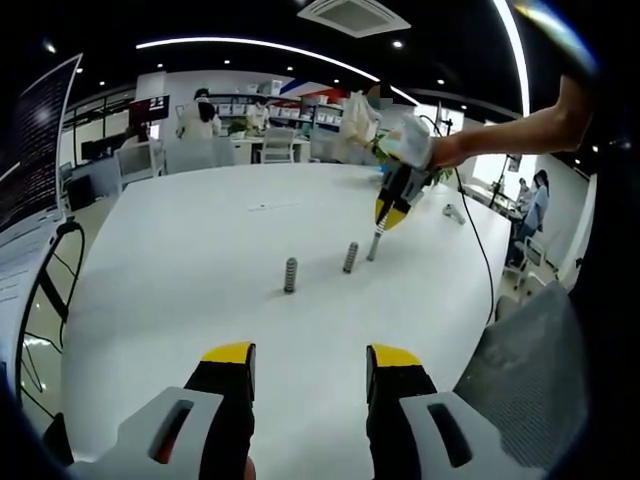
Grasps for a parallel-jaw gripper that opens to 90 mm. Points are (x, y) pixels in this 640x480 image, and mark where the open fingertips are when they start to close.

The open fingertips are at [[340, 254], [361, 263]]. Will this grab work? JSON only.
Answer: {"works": true}

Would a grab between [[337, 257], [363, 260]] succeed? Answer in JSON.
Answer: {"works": true}

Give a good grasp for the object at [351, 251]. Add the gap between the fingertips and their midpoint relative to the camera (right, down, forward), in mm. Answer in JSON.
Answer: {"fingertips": [[337, 254], [364, 263]], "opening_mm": 50, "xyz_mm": [62, 17, 360]}

